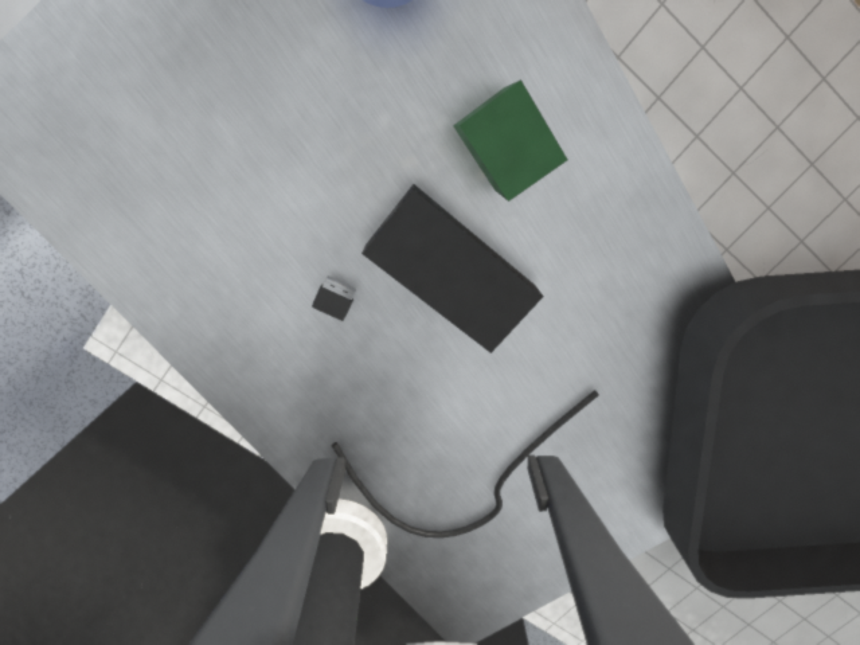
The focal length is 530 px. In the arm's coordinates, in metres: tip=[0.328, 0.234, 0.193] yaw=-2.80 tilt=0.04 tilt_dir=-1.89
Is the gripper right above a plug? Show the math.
Plug: at (333, 298)
Where the gripper would land: (425, 268)
Error right in the image: about -0.067 m
Error up in the image: about -0.027 m
Image right, in the arm's axes = (cos(yaw), sin(yaw)) = (cos(-2.80), sin(-2.80)) = (-0.942, -0.335)
Image up, in the arm's axes = (-sin(yaw), cos(yaw)) = (0.335, -0.942)
Move = error right * image right + error up * image up = -0.067 * (-0.942, -0.335) + (-0.027) * (0.335, -0.942) = (0.054, 0.048) m
Target = tip + move = (0.328, 0.234) + (0.054, 0.048) = (0.382, 0.282) m
Length of the move = sqrt(0.054^2 + 0.048^2) = 0.072 m
Lined up (within 0.02 m)? 0.072 >= 0.02, so no
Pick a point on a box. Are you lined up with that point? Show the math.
Box: at (452, 269)
Where the gripper would land: (425, 268)
Error right in the image: about 0.019 m
Error up in the image: about -0.001 m
Image right, in the arm's axes = (cos(yaw), sin(yaw)) = (cos(-2.80), sin(-2.80)) = (-0.942, -0.335)
Image up, in the arm's axes = (-sin(yaw), cos(yaw)) = (0.335, -0.942)
Move = error right * image right + error up * image up = 0.019 * (-0.942, -0.335) + (-0.001) * (0.335, -0.942) = (-0.018, -0.005) m
Target = tip + move = (0.328, 0.234) + (-0.018, -0.005) = (0.310, 0.229) m
Length of the move = sqrt((-0.018)^2 + (-0.005)^2) = 0.019 m
Lined up (within 0.02 m)? 0.019 < 0.02, so yes
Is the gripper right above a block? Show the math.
Block: at (511, 141)
Where the gripper would land: (425, 268)
Error right in the image: about 0.051 m
Error up in the image: about 0.081 m
Image right, in the arm's axes = (cos(yaw), sin(yaw)) = (cos(-2.80), sin(-2.80)) = (-0.942, -0.335)
Image up, in the arm's axes = (-sin(yaw), cos(yaw)) = (0.335, -0.942)
Move = error right * image right + error up * image up = 0.051 * (-0.942, -0.335) + 0.081 * (0.335, -0.942) = (-0.021, -0.093) m
Target = tip + move = (0.328, 0.234) + (-0.021, -0.093) = (0.307, 0.141) m
Length of the move = sqrt((-0.021)^2 + (-0.093)^2) = 0.095 m
Lined up (within 0.02 m)? 0.095 >= 0.02, so no
